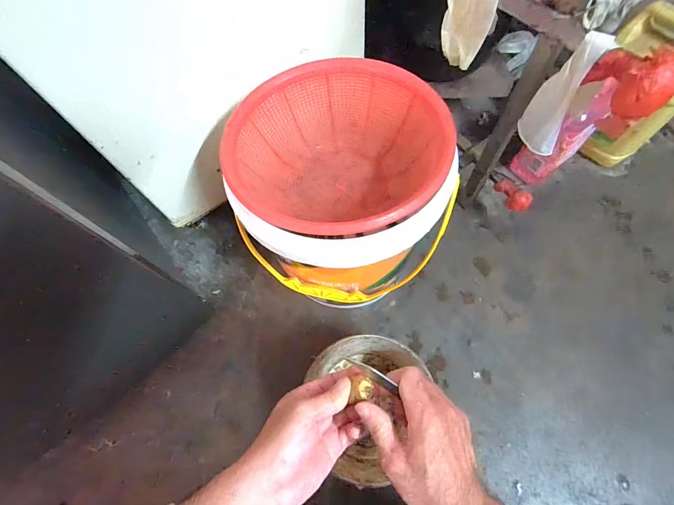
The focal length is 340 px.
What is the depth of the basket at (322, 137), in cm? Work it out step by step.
Edges: (220, 147), (456, 147)
Physical size ≈ 34.6 cm
Size in pixels = 456 - 220 = 236 px
Depth = focal length * physical size / size in pixels = 340 * 34.6 / 236 = 49.8 cm
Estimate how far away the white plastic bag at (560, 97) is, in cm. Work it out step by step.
Edges: (599, 32), (528, 148)
Physical size ≈ 17.6 cm
Size in pixels = sqrt((599 - 528)^2 + (148 - 32)^2) = 136 px
Depth = focal length * physical size / size in pixels = 340 * 17.6 / 136 = 44.0 cm
